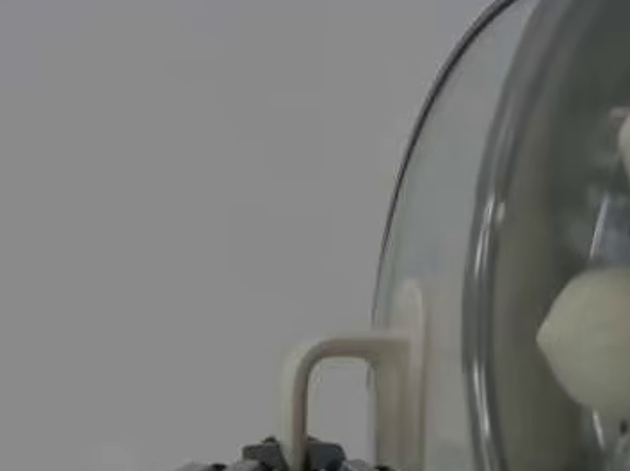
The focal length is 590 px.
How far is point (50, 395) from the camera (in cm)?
55.0
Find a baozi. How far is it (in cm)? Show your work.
Position in the image: (613, 342)
Endpoints: (611, 267), (611, 418)
Span in the image = 418 − 267 = 151 px
Actual span ≈ 7.1 cm
Depth = focal length × actual span / span in the image = 590 × 7.1 / 151 = 27.7 cm
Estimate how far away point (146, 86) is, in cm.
54.8
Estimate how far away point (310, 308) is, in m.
0.558
